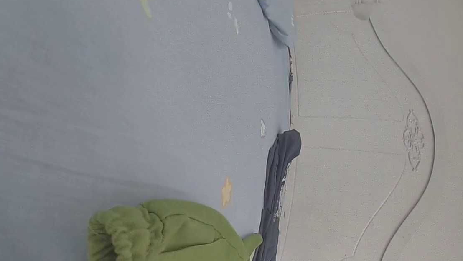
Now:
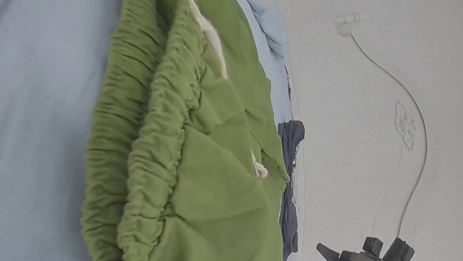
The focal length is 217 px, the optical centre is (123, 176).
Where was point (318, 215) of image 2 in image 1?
[303, 225]
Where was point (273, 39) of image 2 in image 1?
[278, 27]
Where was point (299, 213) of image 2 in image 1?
[285, 219]
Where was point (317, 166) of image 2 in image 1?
[311, 172]
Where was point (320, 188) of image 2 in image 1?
[310, 197]
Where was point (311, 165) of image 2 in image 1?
[305, 170]
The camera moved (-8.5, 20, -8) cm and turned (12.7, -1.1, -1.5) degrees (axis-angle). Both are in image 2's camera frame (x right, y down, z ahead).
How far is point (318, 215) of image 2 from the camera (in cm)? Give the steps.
Same point in image 1: (303, 225)
Lens distortion: too large to triangulate
Depth ≈ 70.4 cm
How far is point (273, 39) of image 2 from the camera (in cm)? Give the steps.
Same point in image 1: (278, 27)
Lens distortion: too large to triangulate
Depth ≈ 61.4 cm
